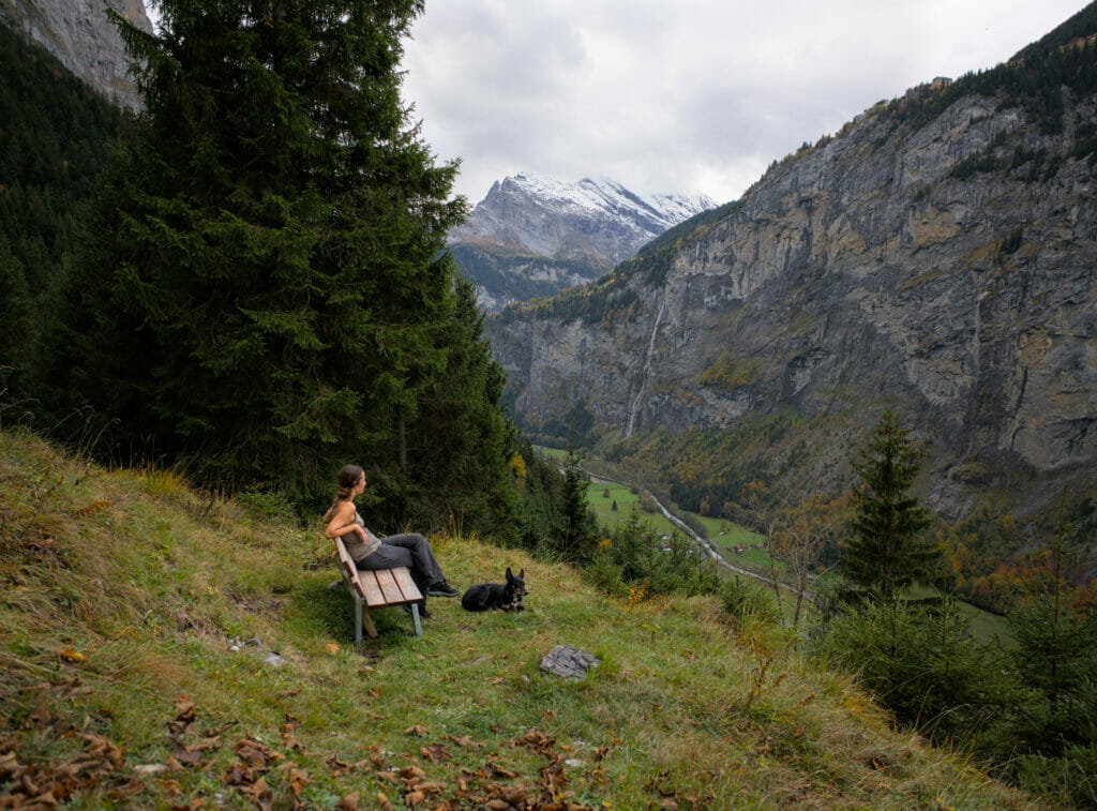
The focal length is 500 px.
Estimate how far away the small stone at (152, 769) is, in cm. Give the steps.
Opposite edges: (133, 770), (167, 768)
Physical size ≈ 15.6 cm
Size in the image = √((167 - 133)² + (770 - 768)²) = 34 px
Distance = focal length × physical size / size in the image = 500 × 15.6 / 34 = 229.4 cm
